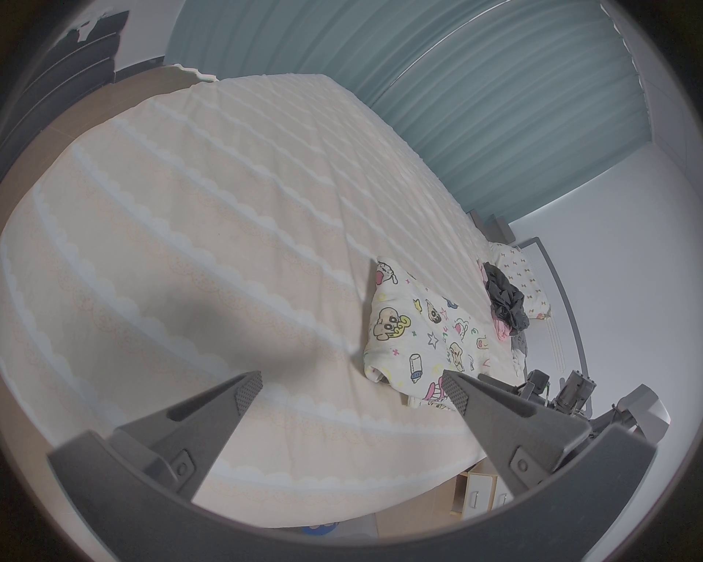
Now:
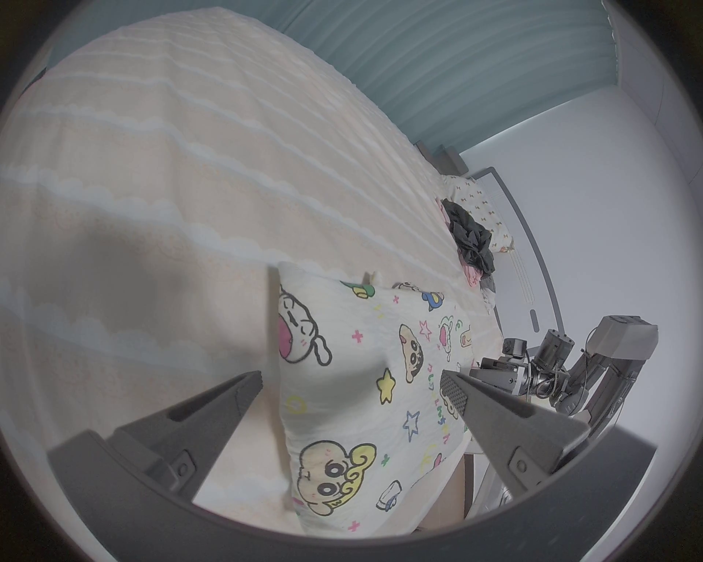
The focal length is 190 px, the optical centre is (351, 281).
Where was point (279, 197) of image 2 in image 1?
[377, 233]
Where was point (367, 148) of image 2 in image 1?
[425, 214]
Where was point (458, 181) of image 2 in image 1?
[503, 248]
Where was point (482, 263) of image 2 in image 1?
[511, 319]
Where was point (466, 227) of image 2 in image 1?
[500, 287]
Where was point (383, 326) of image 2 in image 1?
[419, 296]
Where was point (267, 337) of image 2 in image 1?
[367, 286]
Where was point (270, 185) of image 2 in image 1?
[373, 227]
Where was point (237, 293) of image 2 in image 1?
[359, 264]
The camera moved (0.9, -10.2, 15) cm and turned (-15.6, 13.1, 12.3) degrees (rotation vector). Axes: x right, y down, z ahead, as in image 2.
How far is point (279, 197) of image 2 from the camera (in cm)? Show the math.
Same point in image 1: (377, 233)
Lens distortion: too large to triangulate
Estimated depth ≈ 16.0 cm
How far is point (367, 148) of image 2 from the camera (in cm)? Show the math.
Same point in image 1: (425, 214)
Lens distortion: too large to triangulate
Estimated depth ≈ 37.1 cm
